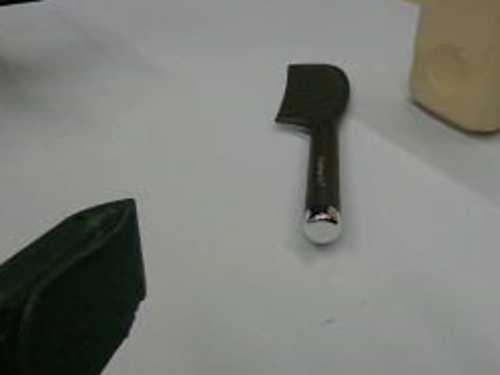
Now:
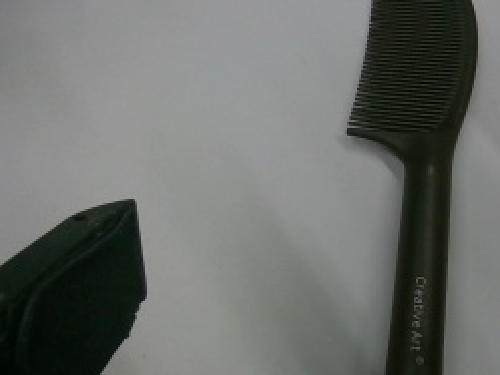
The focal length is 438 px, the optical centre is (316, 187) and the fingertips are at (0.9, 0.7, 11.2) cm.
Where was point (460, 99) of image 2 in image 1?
[341, 101]
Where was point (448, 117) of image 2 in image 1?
[335, 107]
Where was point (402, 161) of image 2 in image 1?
[309, 133]
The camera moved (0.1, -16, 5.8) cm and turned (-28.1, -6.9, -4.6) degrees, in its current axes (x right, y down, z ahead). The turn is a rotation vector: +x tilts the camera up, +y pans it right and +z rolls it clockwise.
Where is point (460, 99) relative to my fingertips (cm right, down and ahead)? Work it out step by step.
Same point in image 1: (341, 101)
Lens distortion: small
Corrected for the turn = (341, 101) rotated by (28.1, 6.9, 4.6) degrees = (429, -169)
Parallax in y = -169 - 99 = -268 px
Pixels from centre = -169 - 187 = -356 px
Depth = (focal length * move down - pixels from centre * move ahead) / parallax = (438 * (-16) - (-356) * 5.8) / (-268) = (-7008 - (-2064.8)) / (-268) = -4943.2 / (-268) = 18.4 cm
Right of the camera = (x - centre x) * depth / focal length = (460 - 316) * 18.4 / 438 = 6.0 cm
Down from the camera = (y - centre y) * depth / focal length = (99 - 187) * 18.4 / 438 = -3.7 cm
Offset = (right, down, depth) - fingertips = (6.0, -3.7, 18.4) - (0.9, 0.7, 11.2) = (5.1, -4.4, 7.2) cm
Between the fingers? no
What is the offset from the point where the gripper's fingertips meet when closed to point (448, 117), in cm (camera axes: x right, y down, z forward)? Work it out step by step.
Same point in image 1: (335, 107)
Lens distortion: small
Corrected for the turn = (335, 107) rotated by (28.1, 6.9, 4.6) degrees = (420, -160)
Parallax in y = -160 - 117 = -277 px
Pixels from centre = -160 - 187 = -347 px
Depth = (focal length * move down - pixels from centre * move ahead) / parallax = (438 * (-16) - (-347) * 5.8) / (-277) = (-7008 - (-2012.6)) / (-277) = -4995.4 / (-277) = 18.0 cm
Right of the camera = (x - centre x) * depth / focal length = (448 - 316) * 18.0 / 438 = 5.4 cm
Down from the camera = (y - centre y) * depth / focal length = (117 - 187) * 18.0 / 438 = -2.9 cm
Offset = (right, down, depth) - fingertips = (5.4, -2.9, 18.0) - (0.9, 0.7, 11.2) = (4.5, -3.6, 6.8) cm
Between the fingers? no
